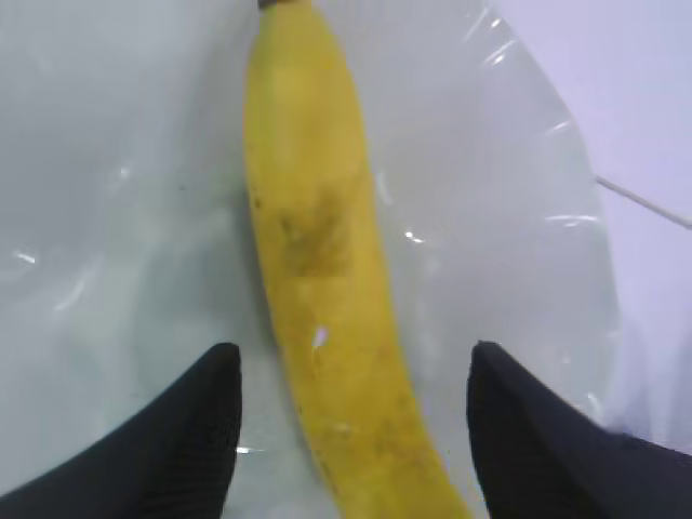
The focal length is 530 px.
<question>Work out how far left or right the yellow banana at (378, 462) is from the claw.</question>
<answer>Something like 8 millimeters to the right.</answer>
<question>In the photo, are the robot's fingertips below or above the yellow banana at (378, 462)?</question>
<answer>The robot's fingertips appear above the yellow banana at (378, 462) in the photo.</answer>
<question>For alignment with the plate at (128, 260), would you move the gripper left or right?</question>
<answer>Should be left.</answer>
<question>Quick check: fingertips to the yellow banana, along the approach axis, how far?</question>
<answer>About 30 millimeters.</answer>
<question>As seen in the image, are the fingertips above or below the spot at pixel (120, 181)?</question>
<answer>The fingertips appear below the spot at pixel (120, 181) in the image.</answer>
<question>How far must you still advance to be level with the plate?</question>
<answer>47 millimeters from the fingertips.</answer>
